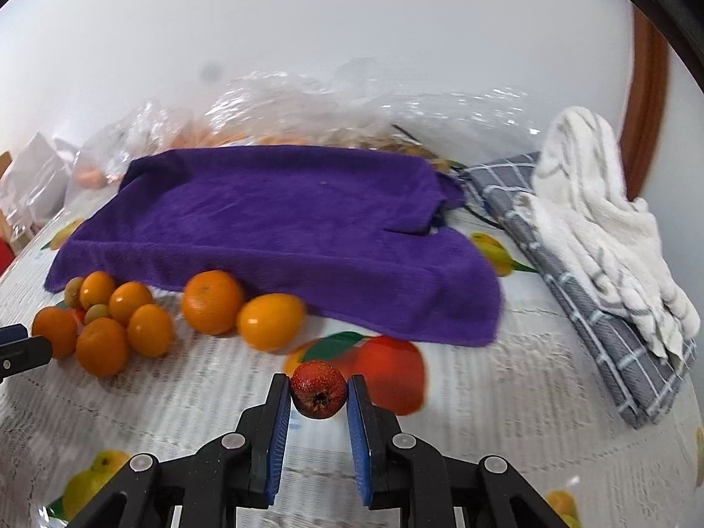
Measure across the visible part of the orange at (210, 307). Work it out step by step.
True span ≈ 4.0 cm
Opposite edges: (205, 334), (219, 271)
Span in the image = √((219 − 205)² + (334 − 271)²) = 65 px
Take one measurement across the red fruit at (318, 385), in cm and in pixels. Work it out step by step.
True span ≈ 2.3 cm
Opposite edges: (318, 360), (318, 419)
Span in the image = 419 − 360 = 59 px
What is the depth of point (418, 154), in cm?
33.0
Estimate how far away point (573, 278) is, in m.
0.179
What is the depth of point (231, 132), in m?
0.349
